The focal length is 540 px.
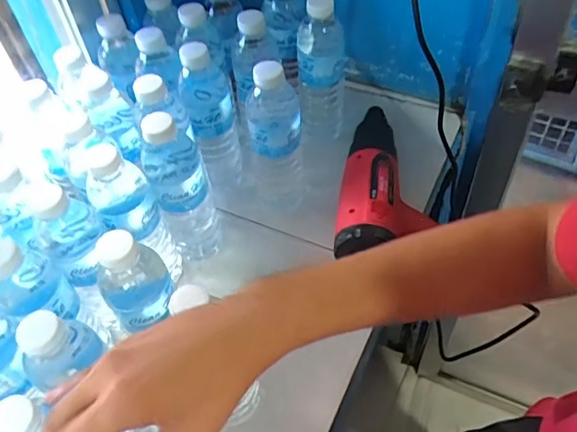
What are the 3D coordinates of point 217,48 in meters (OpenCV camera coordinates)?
(-0.091, -0.214, 0.687)

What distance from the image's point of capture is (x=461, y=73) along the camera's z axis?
30.30 inches

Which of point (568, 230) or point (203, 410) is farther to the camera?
point (568, 230)

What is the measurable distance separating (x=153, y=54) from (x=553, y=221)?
452 millimetres

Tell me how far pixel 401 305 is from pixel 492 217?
0.10m

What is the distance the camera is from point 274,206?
694 millimetres

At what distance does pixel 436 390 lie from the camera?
1352 millimetres

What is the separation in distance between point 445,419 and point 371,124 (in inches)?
34.57

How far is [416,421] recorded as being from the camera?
1.33 meters

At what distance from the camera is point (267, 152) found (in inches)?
24.00

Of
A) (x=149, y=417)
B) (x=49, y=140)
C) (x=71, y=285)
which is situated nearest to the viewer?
(x=149, y=417)

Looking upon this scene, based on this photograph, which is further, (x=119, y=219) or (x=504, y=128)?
(x=504, y=128)

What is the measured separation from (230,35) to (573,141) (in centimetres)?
134.8

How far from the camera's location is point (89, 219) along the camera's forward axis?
20.39 inches

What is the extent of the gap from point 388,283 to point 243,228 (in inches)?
14.39

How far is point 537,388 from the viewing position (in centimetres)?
131.2

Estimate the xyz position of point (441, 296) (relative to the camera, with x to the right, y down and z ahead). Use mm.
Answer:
(101, 54, 357)

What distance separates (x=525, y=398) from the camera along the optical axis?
1310mm

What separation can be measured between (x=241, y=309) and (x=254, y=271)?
1.101 ft

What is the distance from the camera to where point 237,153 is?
742 mm

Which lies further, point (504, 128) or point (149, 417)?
point (504, 128)

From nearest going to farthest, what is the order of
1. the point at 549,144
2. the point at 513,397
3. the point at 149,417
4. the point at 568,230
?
the point at 149,417
the point at 568,230
the point at 513,397
the point at 549,144

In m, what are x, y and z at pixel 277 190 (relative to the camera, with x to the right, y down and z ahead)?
(-0.015, -0.033, 0.705)
